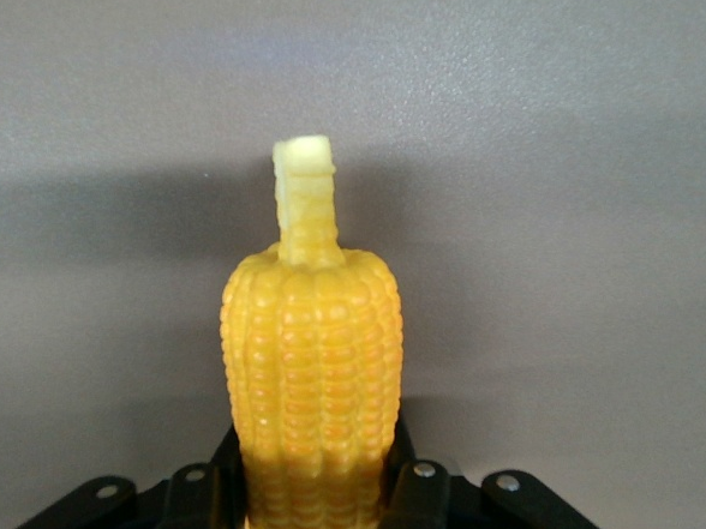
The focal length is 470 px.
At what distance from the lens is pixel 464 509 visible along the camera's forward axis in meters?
0.11

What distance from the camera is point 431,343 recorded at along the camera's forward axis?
6.06 inches

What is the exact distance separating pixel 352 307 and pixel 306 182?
1.29 inches

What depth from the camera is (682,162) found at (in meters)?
0.14

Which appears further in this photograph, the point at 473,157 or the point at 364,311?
the point at 473,157

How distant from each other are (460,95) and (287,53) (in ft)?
0.17

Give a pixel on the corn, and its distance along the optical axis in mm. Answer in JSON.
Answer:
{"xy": [313, 354], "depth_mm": 112}

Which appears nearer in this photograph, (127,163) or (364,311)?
(364,311)

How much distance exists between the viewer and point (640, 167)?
0.14m

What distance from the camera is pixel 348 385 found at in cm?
11.5

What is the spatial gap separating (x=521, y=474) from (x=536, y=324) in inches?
2.19

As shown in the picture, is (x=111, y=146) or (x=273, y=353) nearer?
(x=273, y=353)

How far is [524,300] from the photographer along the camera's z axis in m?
0.15

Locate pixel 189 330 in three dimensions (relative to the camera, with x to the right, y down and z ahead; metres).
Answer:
(-0.054, 0.022, 0.153)

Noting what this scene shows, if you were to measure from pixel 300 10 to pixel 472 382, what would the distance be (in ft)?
0.42

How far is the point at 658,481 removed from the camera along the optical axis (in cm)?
16.7

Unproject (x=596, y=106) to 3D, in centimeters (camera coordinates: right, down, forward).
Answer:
(7.2, -4.7, 13.5)

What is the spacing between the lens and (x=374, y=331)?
11.7cm
